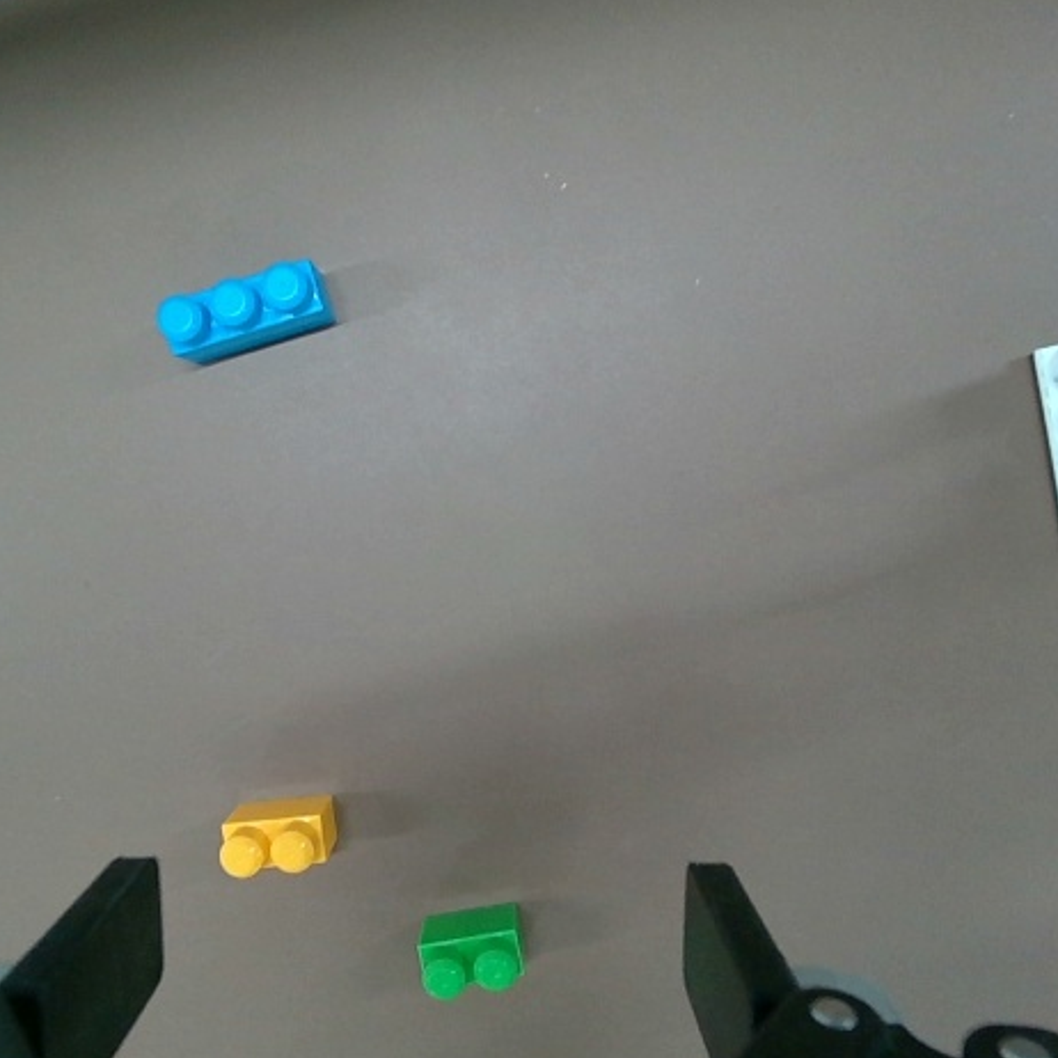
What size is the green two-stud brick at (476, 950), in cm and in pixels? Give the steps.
Physical size: about 6.3 cm
Edge pixels: (419, 960), (521, 944)
Size in the image = sqrt((521 - 419)^2 + (960 - 944)^2) = 103 px
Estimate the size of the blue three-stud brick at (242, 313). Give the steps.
Physical size: about 9.6 cm
Edge pixels: (166, 337), (324, 288)
Size in the image = sqrt((324 - 166)^2 + (337 - 288)^2) = 165 px
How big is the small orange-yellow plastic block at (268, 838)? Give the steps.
Physical size: about 6.7 cm
Edge pixels: (223, 843), (335, 831)
Size in the image = sqrt((335 - 223)^2 + (843 - 831)^2) = 113 px
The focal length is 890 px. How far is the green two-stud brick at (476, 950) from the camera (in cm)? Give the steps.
Distance = focal length * physical size / size in the image = 890 * 6.3 / 103 = 54.4 cm
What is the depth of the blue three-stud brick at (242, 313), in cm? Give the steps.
Distance = focal length * physical size / size in the image = 890 * 9.6 / 165 = 51.8 cm
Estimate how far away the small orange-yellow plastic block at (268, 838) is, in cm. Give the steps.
Distance = focal length * physical size / size in the image = 890 * 6.7 / 113 = 52.8 cm
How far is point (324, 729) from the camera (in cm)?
57.8
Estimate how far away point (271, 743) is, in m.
0.580
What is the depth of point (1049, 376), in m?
0.542
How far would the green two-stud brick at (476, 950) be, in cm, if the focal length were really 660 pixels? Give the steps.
Distance = focal length * physical size / size in the image = 660 * 6.3 / 103 = 40.4 cm
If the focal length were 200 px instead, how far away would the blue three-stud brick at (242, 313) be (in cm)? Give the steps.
Distance = focal length * physical size / size in the image = 200 * 9.6 / 165 = 11.6 cm
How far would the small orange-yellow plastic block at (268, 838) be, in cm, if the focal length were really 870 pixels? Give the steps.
Distance = focal length * physical size / size in the image = 870 * 6.7 / 113 = 51.6 cm
